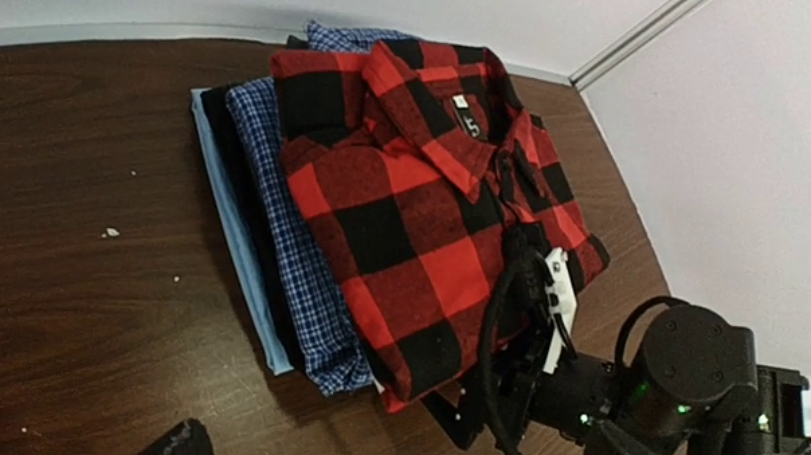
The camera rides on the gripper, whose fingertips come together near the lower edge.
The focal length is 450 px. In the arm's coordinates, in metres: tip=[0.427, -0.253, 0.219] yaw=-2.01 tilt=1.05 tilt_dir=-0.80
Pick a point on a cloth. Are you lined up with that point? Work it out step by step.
Cloth: pixel (242, 251)
Going straight down, the gripper lands at: (225, 443)
Error right in the image ≈ -0.008 m (as if seen from straight overhead; perspective puts the point's pixel right of the landing spot)
Error up in the image ≈ 0.129 m
Image right, in the arm's axes = (cos(yaw), sin(yaw)) = (cos(-2.01), sin(-2.01)) = (-0.425, -0.905)
Image up, in the arm's axes = (-sin(yaw), cos(yaw)) = (0.905, -0.425)
Move = error right × image right + error up × image up = -0.008 × (-0.425, -0.905) + 0.129 × (0.905, -0.425) = (0.120, -0.048) m
Goal = tip + move = (0.427, -0.253) + (0.120, -0.048) = (0.547, -0.301) m
Distance to move = √(0.120² + (-0.048)²) = 0.129 m
Lined up (within 0.02 m)? 0.129 ≥ 0.02, so no
